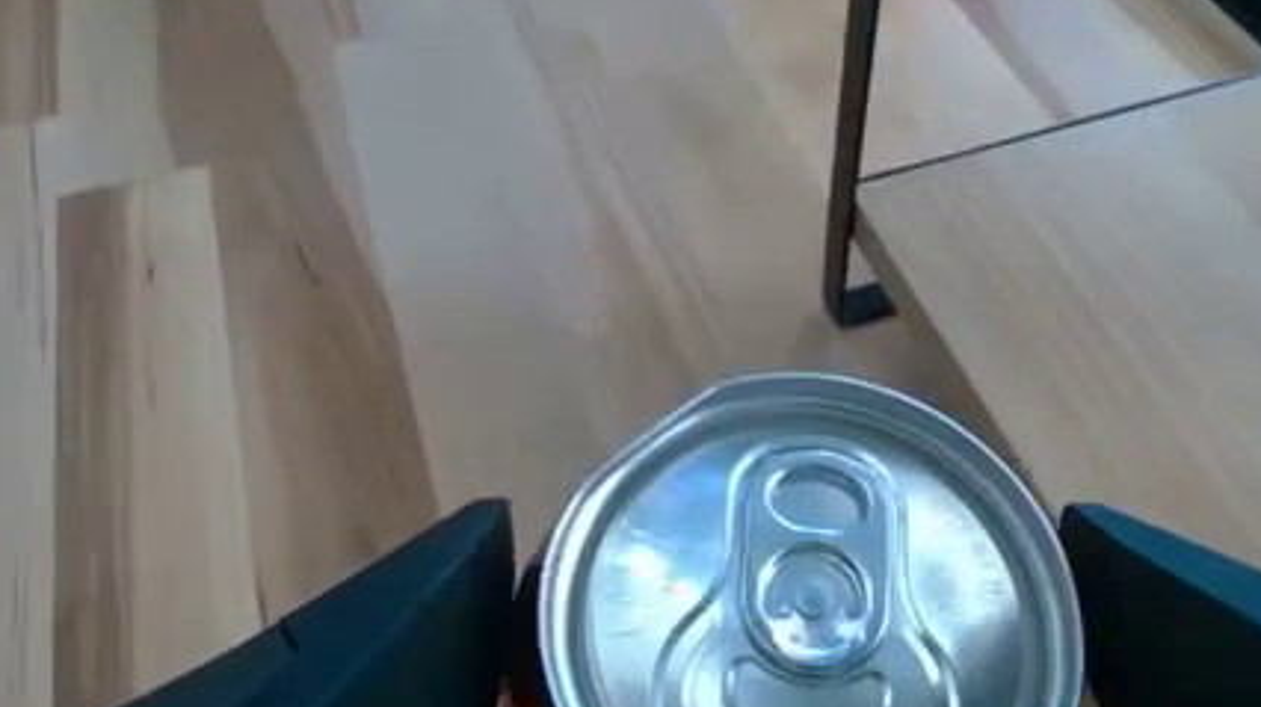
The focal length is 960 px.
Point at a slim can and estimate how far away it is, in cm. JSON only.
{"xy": [797, 661], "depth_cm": 9.0}
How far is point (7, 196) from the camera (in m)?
0.291
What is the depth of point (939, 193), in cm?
23.8
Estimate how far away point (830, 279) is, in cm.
26.8
